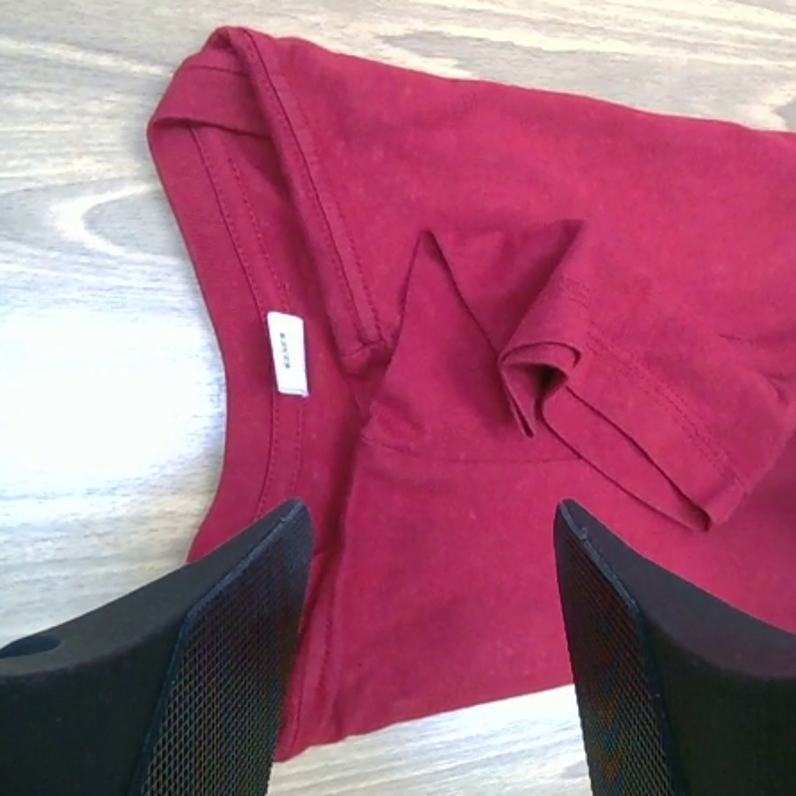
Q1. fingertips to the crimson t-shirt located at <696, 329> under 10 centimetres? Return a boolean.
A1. false

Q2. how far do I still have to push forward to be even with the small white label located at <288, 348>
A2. approx. 88 millimetres

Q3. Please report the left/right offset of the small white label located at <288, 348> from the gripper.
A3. left: 50 millimetres

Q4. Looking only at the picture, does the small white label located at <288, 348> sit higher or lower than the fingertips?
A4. higher

